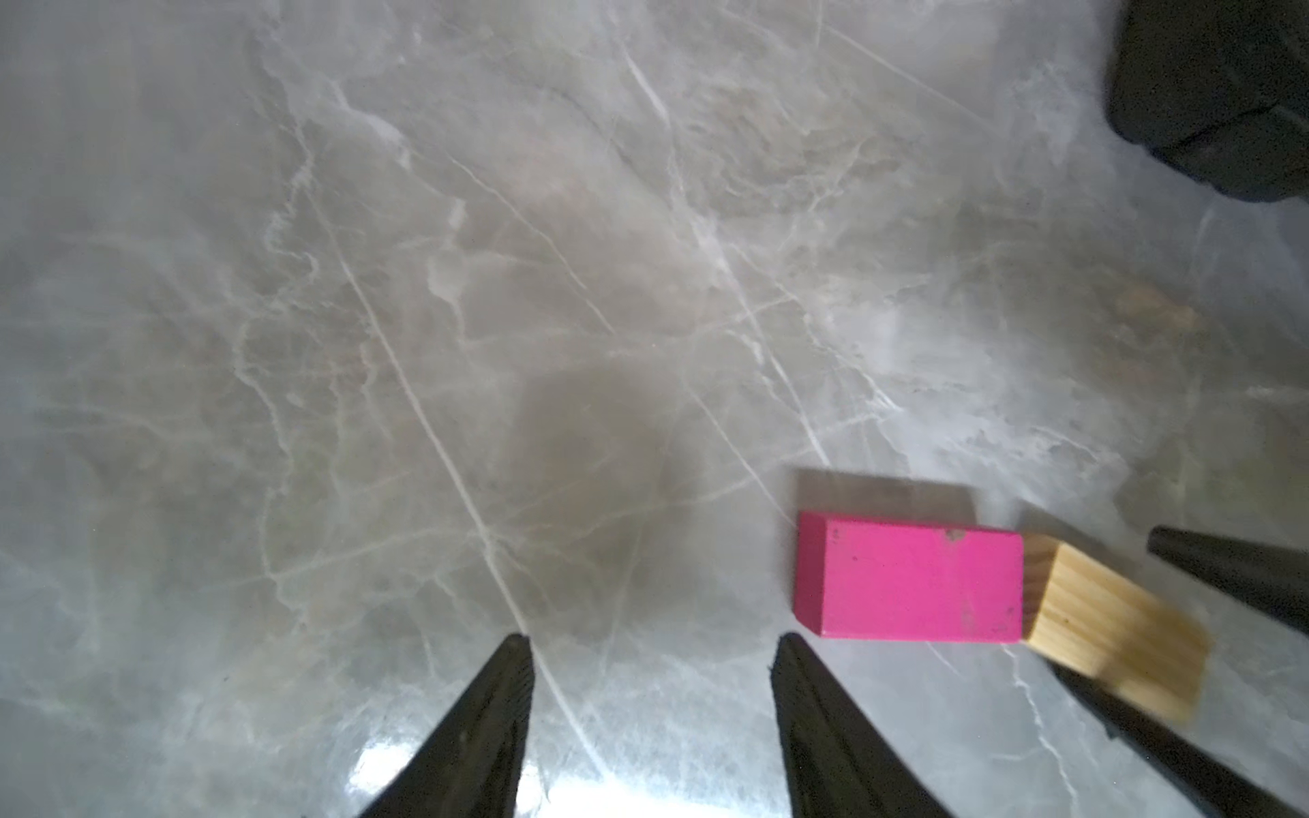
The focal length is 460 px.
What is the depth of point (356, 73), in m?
0.12
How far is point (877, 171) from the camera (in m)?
0.15
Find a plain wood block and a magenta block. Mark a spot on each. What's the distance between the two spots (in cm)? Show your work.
Plain wood block: pixel (1097, 623), depth ~ 13.0 cm
Magenta block: pixel (888, 581), depth ~ 12.0 cm
Gap across the image ~ 6.7 cm
Depth gap = 13.0 - 12.0 = 1.0 cm
Distance = sqrt(gap across the image**2 + depth gap**2) = sqrt(6.7**2 + 1.0**2) = 6.8 cm
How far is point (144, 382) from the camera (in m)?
0.11
